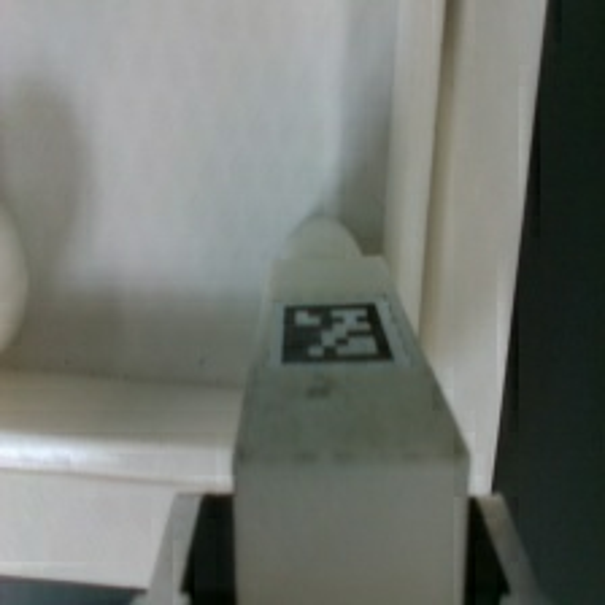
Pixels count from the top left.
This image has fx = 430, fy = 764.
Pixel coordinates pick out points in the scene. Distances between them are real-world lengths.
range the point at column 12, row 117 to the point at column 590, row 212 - 18.9 cm.
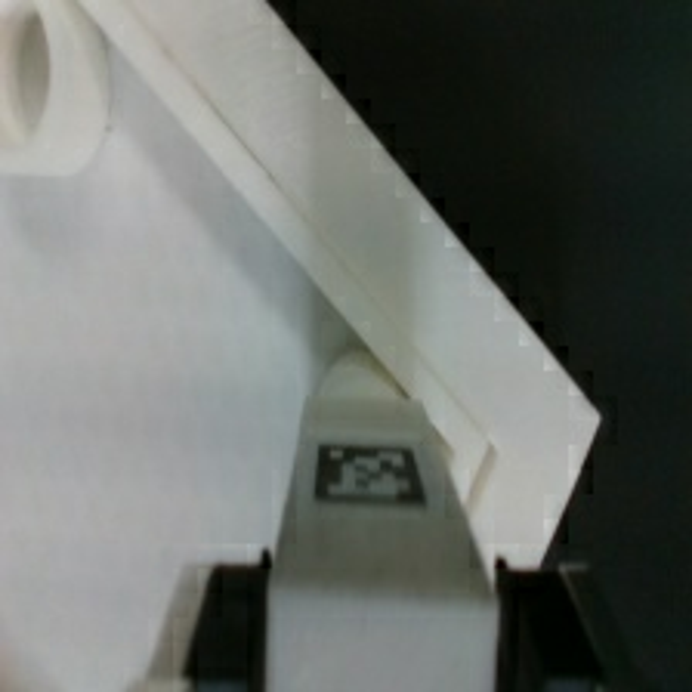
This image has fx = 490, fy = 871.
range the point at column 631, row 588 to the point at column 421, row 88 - 11.9 cm.
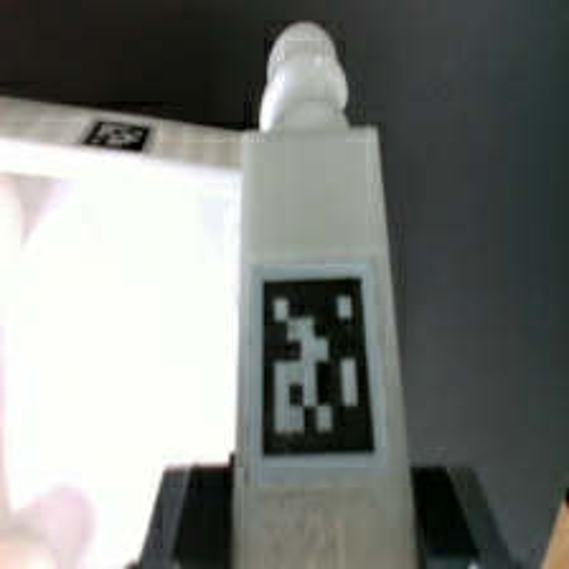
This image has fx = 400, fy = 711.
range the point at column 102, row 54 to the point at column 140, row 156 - 3.9 cm.
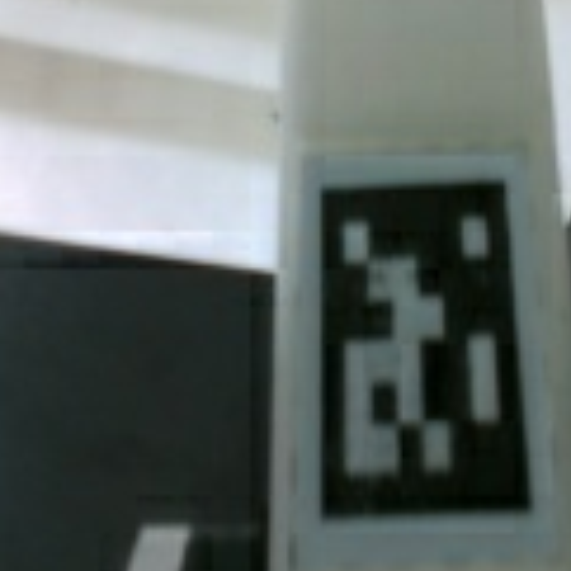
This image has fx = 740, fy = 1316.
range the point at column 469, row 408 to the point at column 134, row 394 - 18.7 cm.
